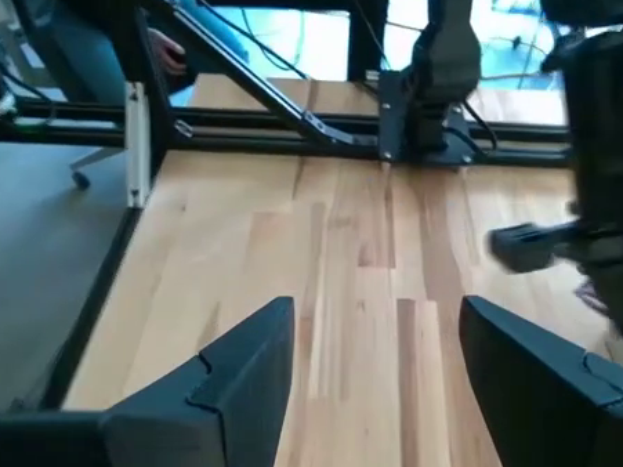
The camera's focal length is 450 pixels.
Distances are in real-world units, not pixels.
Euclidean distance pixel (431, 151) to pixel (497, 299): 22.3 cm
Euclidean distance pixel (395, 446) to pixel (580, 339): 23.1 cm
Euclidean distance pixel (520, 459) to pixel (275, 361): 4.7 cm
